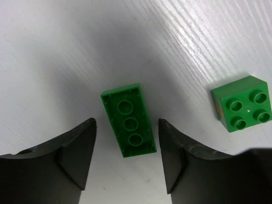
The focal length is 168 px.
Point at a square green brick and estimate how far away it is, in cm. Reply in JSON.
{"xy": [242, 109], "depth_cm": 12.2}
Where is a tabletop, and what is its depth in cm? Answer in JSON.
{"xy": [51, 51], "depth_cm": 13.4}
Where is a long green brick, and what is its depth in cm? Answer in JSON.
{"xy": [129, 121], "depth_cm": 14.3}
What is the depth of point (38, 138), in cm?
17.0
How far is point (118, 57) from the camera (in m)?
0.133
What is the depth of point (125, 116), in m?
0.142
